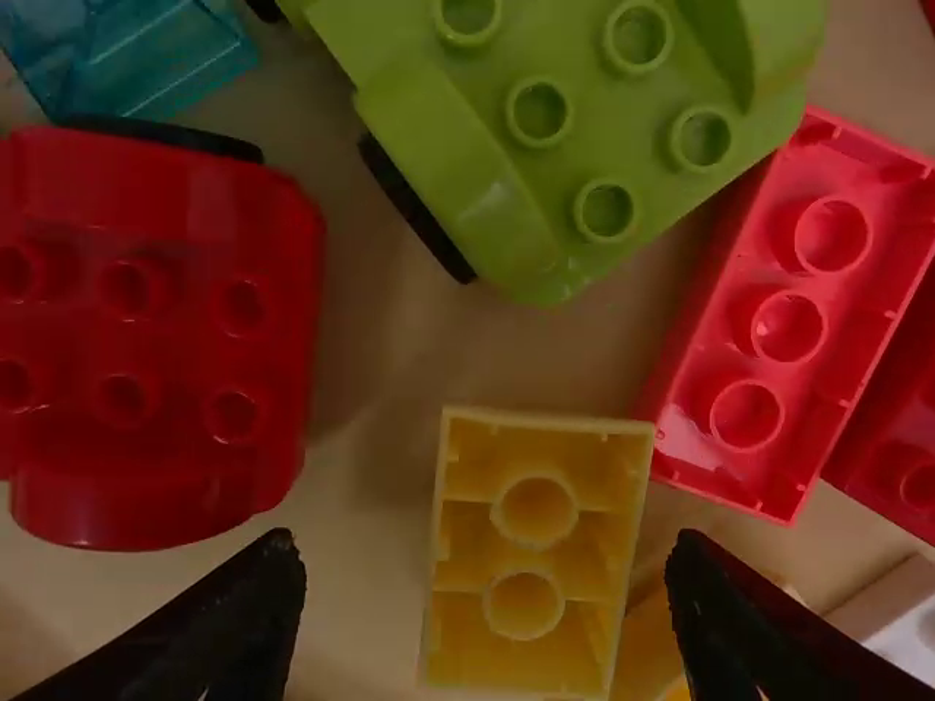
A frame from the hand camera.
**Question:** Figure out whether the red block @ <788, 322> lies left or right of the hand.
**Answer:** Right.

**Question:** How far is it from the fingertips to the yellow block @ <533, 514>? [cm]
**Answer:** 1.3 cm.

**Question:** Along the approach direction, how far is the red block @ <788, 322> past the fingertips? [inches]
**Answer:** 0.9 in.

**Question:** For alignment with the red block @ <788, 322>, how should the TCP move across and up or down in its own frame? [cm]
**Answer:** Right: 5.4 cm, up: 3.4 cm.

